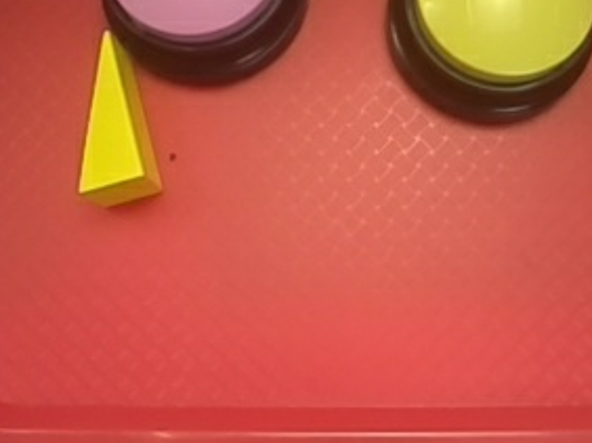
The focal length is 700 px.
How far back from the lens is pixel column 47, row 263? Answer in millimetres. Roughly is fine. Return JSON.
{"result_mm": 311}
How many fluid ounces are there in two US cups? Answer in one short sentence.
There are 16 US fluid ounces in two US cups.
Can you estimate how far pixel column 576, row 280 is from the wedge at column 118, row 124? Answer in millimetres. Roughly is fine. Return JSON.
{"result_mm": 205}
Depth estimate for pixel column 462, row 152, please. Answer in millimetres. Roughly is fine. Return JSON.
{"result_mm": 307}
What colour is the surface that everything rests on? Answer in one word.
Red
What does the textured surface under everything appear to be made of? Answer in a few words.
Smooth, moulded plastic
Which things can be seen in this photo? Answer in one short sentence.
A yellow wedge-shaped block and two round buttons with black bases, one pinkish-purple and one yellow-green, are on a red tray.
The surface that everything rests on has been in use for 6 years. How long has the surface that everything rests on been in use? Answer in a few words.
6 years
